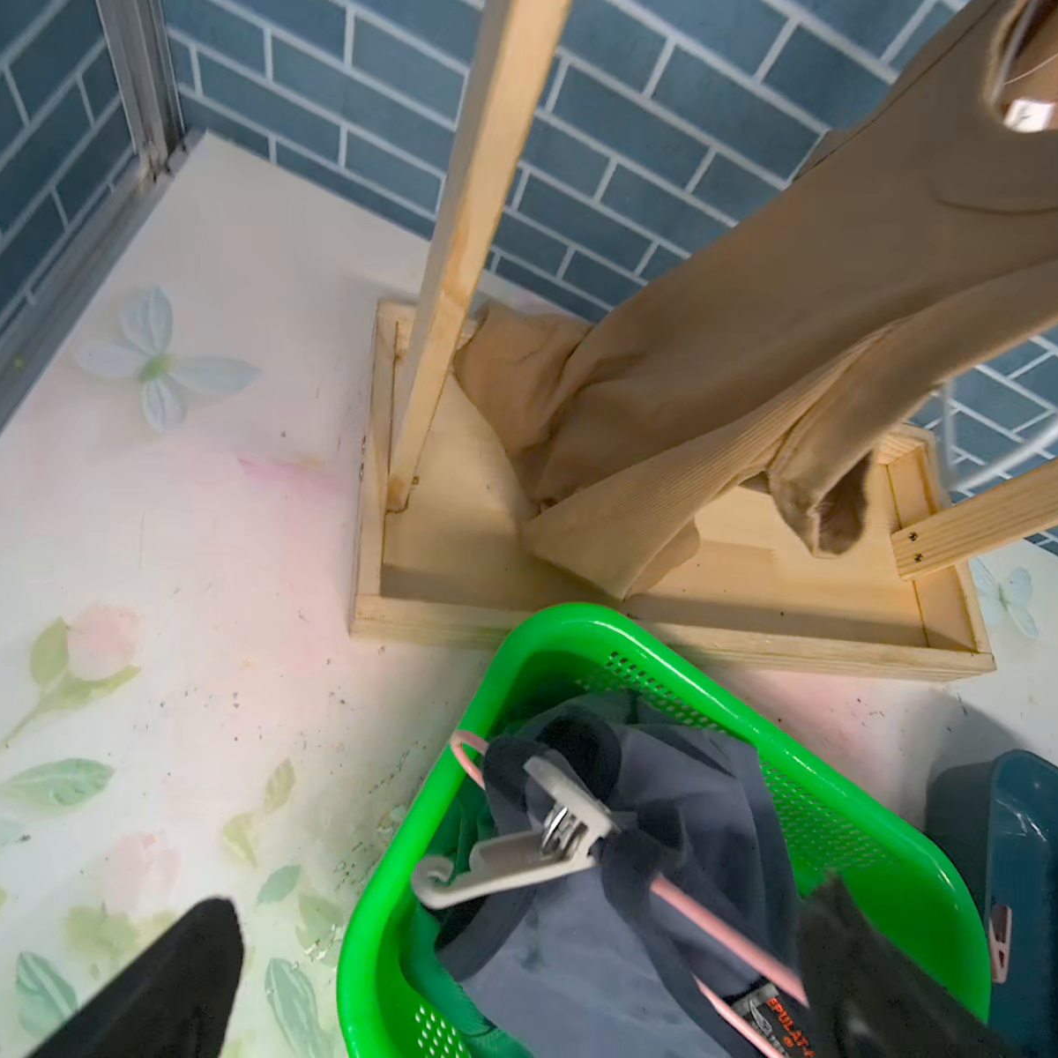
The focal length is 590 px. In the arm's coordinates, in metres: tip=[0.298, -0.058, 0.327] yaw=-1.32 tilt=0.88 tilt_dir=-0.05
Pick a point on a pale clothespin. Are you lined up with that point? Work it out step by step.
Pale clothespin: at (530, 847)
Where the gripper would land if lowered straight down: (341, 832)
Offset right in the picture ≈ 0.042 m
Offset up in the picture ≈ 0.002 m
Picture right, in the arm's axes = (cos(yaw), sin(yaw)) = (cos(-1.32), sin(-1.32)) = (0.248, -0.969)
Picture up, in the arm's axes = (-sin(yaw), cos(yaw)) = (0.969, 0.248)
Move = offset right × picture right + offset up × picture up = 0.042 × (0.248, -0.969) + 0.002 × (0.969, 0.248) = (0.012, -0.040) m
New position = tip + move = (0.298, -0.058) + (0.012, -0.040) = (0.310, -0.098) m
Distance to move = √(0.012² + (-0.040)²) = 0.042 m
Lined up (within 0.02 m)? 0.042 ≥ 0.02, so no
